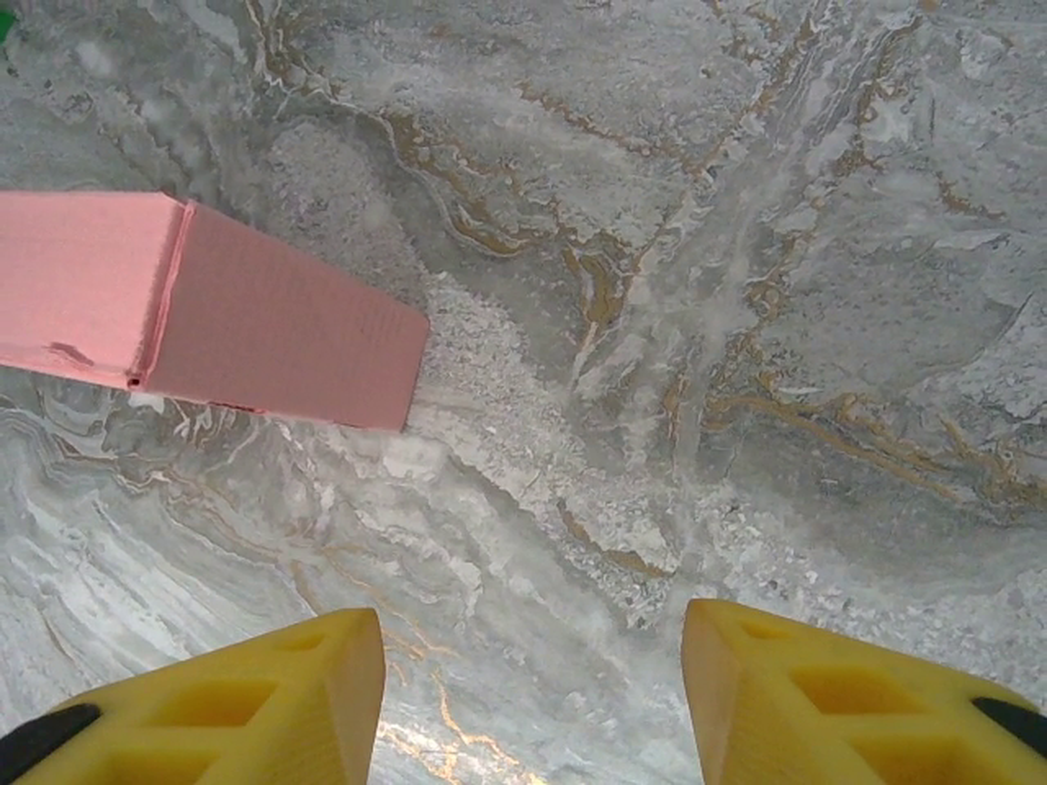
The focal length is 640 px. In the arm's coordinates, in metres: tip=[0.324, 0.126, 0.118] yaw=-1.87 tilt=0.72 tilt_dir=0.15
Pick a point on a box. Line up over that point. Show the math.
Box: at (246, 319)
Going straight down, the gripper lands at: (655, 577)
Error right in the picture ≈ -0.077 m
Error up in the picture ≈ 0.064 m
Picture right, in the arm's axes = (cos(yaw), sin(yaw)) = (cos(-1.87), sin(-1.87)) = (-0.295, -0.956)
Picture up, in the arm's axes = (-sin(yaw), cos(yaw)) = (0.956, -0.295)
Move = error right × picture right + error up × picture up = -0.077 × (-0.295, -0.956) + 0.064 × (0.956, -0.295) = (0.084, 0.055) m
Target = tip + move = (0.324, 0.126) + (0.084, 0.055) = (0.408, 0.181) m
Length of the move = √(0.084² + 0.055²) = 0.100 m
Lined up before the move (within 0.02 m)? 0.100 ≥ 0.02, so no
